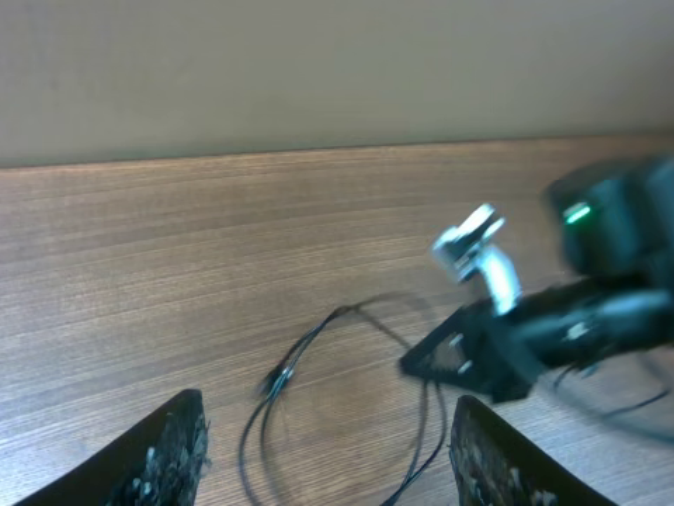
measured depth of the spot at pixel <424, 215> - 57.1cm
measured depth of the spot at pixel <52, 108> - 43.2cm
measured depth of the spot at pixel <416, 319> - 49.5cm
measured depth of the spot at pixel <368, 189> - 56.8cm
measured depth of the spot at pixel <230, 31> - 41.6cm
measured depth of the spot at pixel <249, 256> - 48.2cm
